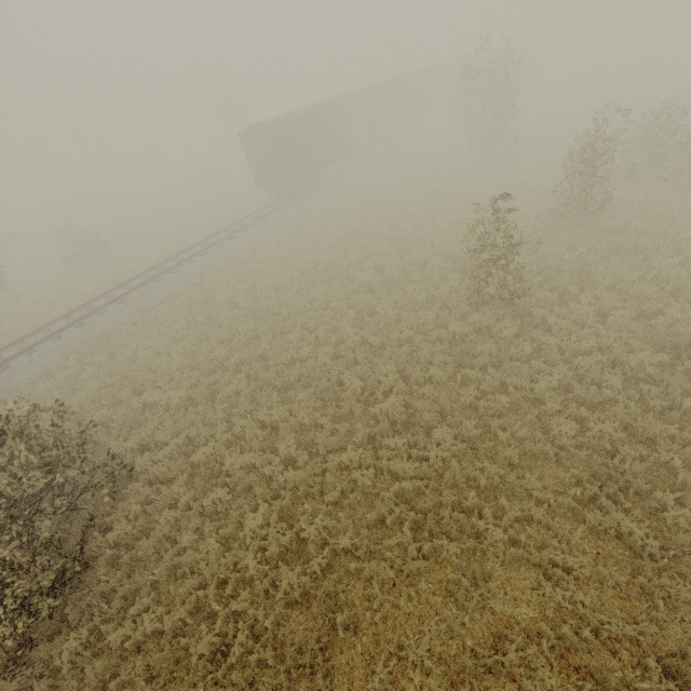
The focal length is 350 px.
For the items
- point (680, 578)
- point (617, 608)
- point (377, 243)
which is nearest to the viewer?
point (617, 608)

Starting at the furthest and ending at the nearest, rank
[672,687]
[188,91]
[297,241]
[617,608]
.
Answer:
[188,91] → [297,241] → [617,608] → [672,687]

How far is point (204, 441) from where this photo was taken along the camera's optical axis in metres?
9.30

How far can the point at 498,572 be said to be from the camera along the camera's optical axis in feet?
19.7

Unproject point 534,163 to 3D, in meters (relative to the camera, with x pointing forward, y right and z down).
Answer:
(20.97, 11.50, -11.04)

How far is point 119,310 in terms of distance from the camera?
1664 cm

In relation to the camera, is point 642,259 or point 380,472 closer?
point 380,472

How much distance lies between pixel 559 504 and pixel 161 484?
9.18m

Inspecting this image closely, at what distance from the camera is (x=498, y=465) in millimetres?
7012

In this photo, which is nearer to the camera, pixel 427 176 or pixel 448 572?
pixel 448 572

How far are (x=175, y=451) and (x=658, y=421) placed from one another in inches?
440

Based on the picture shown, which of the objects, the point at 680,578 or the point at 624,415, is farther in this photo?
the point at 624,415

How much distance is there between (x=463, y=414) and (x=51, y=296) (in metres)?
23.9

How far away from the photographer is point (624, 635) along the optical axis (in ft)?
16.5

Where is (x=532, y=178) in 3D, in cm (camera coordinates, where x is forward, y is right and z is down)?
(1967, 1067, -950)

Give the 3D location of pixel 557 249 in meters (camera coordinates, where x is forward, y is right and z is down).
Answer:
(12.70, 7.80, -3.51)

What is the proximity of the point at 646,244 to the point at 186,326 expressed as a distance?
17.5m

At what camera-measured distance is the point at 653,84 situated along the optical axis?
104 feet

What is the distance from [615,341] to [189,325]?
1531cm

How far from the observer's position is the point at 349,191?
79.4 ft

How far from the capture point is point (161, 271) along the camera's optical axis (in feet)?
61.4

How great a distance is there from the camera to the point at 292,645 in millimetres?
5828
